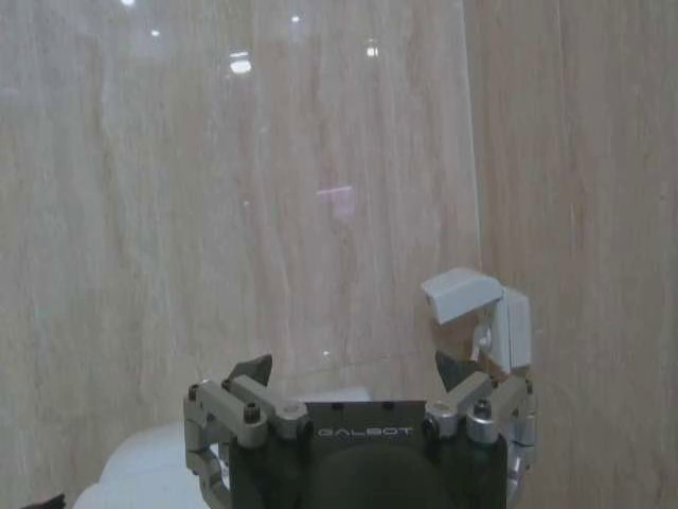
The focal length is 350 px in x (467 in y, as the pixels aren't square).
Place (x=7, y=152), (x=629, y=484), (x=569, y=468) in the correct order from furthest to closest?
(x=7, y=152)
(x=569, y=468)
(x=629, y=484)

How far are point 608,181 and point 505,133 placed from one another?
219 millimetres

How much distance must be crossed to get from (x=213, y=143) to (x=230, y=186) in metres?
0.068

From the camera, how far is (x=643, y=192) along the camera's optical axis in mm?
341

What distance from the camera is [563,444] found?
0.506m

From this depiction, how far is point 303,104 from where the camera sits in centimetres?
66.4

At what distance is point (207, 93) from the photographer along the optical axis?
652 millimetres

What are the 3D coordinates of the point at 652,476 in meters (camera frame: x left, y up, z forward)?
(-0.335, -0.177, 0.365)

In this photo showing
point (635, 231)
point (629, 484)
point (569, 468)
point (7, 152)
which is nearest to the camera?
point (635, 231)

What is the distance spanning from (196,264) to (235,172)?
0.501ft

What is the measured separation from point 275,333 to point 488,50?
554mm

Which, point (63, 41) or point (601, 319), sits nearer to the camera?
point (601, 319)

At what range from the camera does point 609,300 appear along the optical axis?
39.5 centimetres

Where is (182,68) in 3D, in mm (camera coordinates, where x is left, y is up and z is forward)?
(300, 270, 647)

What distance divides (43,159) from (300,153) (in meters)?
0.471

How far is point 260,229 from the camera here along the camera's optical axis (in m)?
0.666

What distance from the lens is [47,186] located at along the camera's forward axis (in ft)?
2.062

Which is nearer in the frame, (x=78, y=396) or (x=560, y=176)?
(x=560, y=176)

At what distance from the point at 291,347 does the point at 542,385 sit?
443 mm

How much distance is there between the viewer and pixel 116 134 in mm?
639

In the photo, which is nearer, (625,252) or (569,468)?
(625,252)

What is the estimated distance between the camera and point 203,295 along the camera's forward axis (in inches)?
25.97

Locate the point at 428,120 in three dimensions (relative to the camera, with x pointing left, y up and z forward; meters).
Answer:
(-0.172, 0.203, 0.673)
